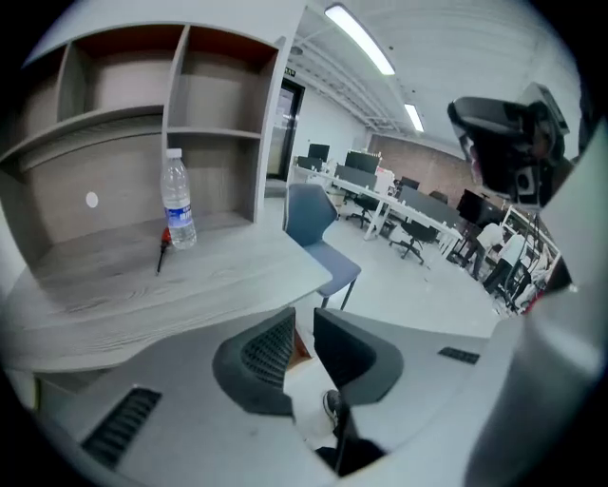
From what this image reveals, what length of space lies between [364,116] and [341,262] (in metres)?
4.488

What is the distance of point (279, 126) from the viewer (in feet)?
8.683

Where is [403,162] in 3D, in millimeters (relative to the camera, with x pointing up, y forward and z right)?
(2450, 3575, 3073)

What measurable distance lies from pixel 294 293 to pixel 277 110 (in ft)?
11.960

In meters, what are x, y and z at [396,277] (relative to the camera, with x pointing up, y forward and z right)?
(-0.457, 1.601, 1.174)

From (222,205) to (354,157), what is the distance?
2397mm

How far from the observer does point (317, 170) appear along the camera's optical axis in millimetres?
2778

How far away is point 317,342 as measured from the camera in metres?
0.094

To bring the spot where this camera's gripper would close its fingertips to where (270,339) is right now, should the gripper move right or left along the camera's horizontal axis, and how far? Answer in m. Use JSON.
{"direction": "left", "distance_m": 0.028}

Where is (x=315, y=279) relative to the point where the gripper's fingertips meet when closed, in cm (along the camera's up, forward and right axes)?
(-3.6, 22.1, 2.0)

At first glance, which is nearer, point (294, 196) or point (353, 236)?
point (294, 196)

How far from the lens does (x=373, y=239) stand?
239.4 cm

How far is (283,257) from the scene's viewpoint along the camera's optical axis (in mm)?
368

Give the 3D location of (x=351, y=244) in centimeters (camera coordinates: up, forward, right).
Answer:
(-5.5, 205.6, 69.7)

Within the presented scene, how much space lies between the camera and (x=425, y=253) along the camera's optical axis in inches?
93.70

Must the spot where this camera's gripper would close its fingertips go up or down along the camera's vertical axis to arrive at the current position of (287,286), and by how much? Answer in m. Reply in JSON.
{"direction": "down", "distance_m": 0.042}

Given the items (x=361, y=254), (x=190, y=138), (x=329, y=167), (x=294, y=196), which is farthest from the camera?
(x=329, y=167)

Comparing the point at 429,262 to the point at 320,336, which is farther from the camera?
the point at 429,262

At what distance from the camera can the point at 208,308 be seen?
0.204m

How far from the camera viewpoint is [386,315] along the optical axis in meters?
1.116

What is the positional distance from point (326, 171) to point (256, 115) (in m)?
2.658

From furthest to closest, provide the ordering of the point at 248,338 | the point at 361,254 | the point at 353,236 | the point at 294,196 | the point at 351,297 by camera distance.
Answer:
the point at 353,236
the point at 361,254
the point at 351,297
the point at 294,196
the point at 248,338

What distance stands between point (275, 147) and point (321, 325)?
3630mm

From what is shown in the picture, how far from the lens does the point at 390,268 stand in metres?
1.735

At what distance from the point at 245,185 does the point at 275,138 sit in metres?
3.142

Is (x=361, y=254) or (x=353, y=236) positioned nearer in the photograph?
(x=361, y=254)

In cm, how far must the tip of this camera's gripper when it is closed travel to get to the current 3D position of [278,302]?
16.8
